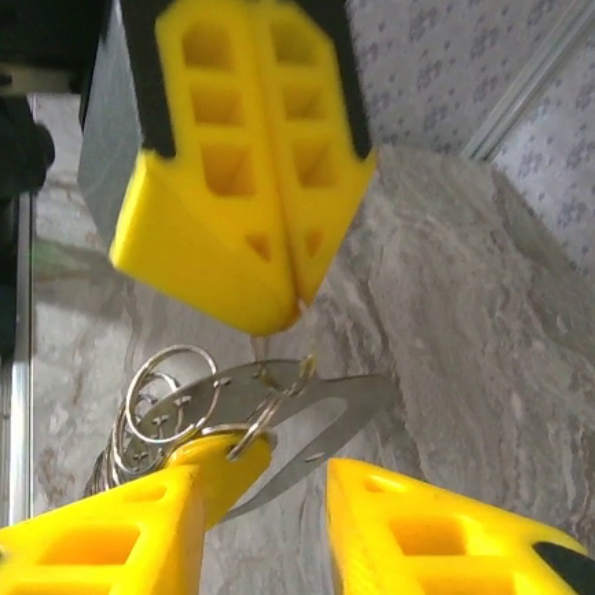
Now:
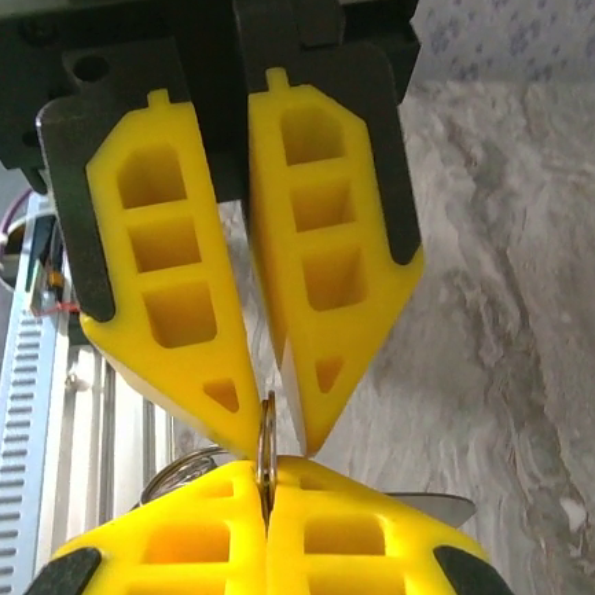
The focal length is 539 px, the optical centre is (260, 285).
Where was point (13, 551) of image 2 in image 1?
out of view
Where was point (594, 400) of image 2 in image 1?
[445, 416]
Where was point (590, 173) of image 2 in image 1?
[431, 224]
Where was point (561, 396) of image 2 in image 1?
[418, 413]
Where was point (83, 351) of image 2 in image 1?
out of view
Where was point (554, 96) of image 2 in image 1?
[401, 158]
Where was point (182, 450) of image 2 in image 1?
[43, 469]
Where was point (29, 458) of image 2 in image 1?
out of view
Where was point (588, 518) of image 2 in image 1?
hidden
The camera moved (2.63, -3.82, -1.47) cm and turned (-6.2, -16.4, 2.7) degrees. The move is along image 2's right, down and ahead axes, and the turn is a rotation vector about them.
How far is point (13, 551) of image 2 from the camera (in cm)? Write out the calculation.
Match in image 1: out of view, so can't triangulate
Depth ≈ 34.8 cm
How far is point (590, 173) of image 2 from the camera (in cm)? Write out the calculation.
Match in image 1: (431, 224)
Lens distortion: small
Corrected for the turn = (431, 224) rotated by (6.2, 16.4, -2.7) degrees = (624, 136)
Disparity in y = 136 − 173 = -37 px
Pixels from centre = 136 − 285 = -149 px
Depth = (focal length × move down − pixels from centre × move ahead) ÷ disparity = (539 × (-3.82) − (-149) × (-1.47)) ÷ (-37) = (-2058.98 − 219.03) ÷ (-37) = -2278.01 ÷ (-37) = 61.6 cm
